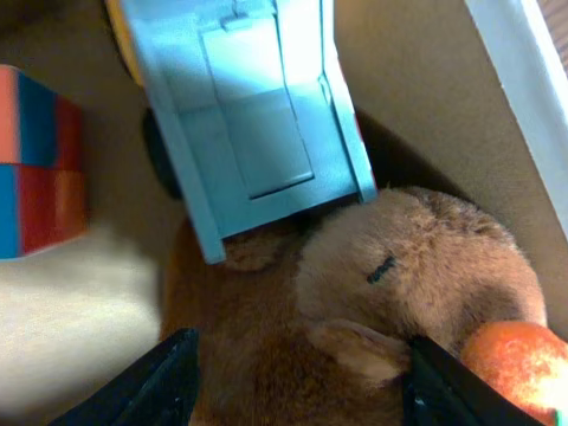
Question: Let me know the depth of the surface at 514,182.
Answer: 9.0 cm

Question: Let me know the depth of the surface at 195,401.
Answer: 9.5 cm

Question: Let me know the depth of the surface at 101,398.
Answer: 6.2 cm

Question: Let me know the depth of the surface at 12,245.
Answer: 9.8 cm

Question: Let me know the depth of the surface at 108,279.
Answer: 15.4 cm

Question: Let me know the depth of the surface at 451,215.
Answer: 9.8 cm

